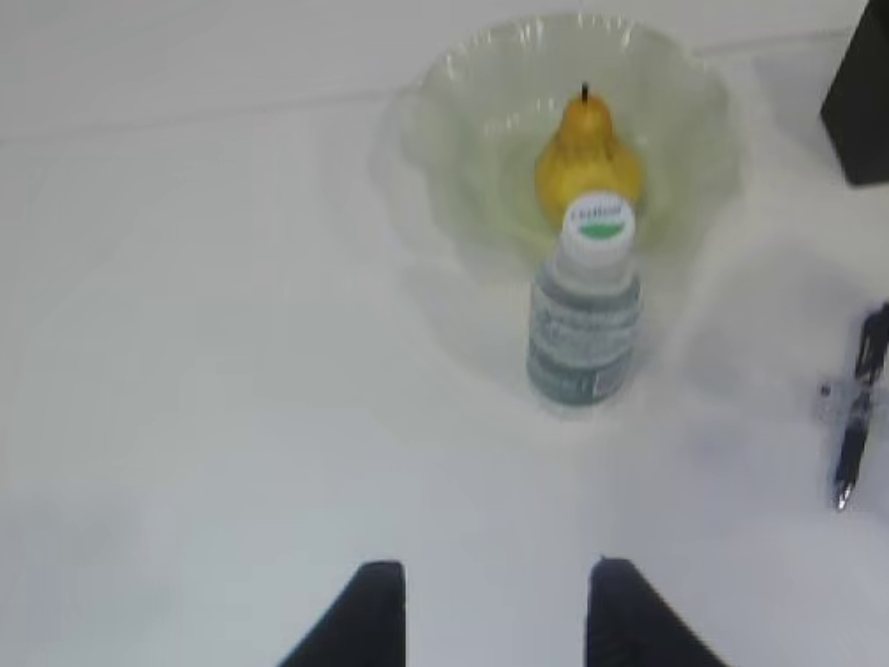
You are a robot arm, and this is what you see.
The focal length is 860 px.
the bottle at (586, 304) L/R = Right
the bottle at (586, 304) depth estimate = 42.2 cm
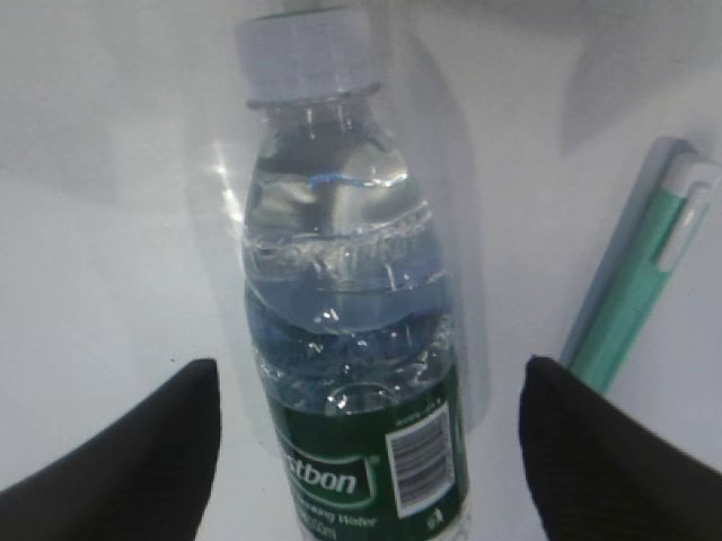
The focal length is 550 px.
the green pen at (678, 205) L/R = Right
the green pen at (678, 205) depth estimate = 17.8 cm
